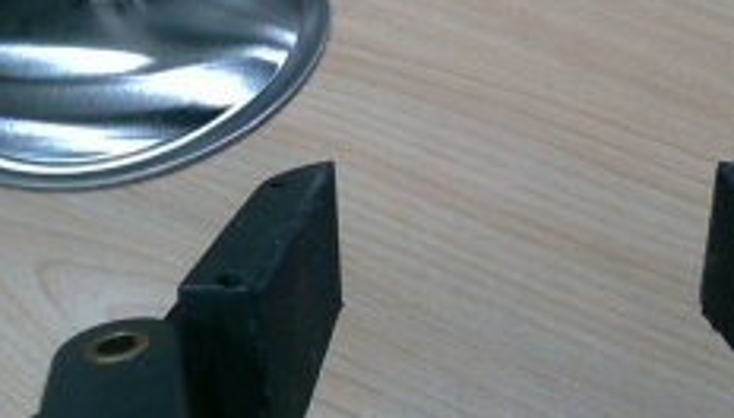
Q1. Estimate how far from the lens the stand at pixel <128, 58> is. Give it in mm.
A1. 245 millimetres

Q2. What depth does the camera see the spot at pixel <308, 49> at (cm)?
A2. 24.8 centimetres

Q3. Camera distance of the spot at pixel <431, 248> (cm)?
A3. 19.7 centimetres

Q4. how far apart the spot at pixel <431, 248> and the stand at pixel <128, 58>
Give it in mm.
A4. 127 millimetres

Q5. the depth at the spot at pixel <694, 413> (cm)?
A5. 16.1 centimetres

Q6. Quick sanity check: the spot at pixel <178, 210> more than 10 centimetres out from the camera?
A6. yes

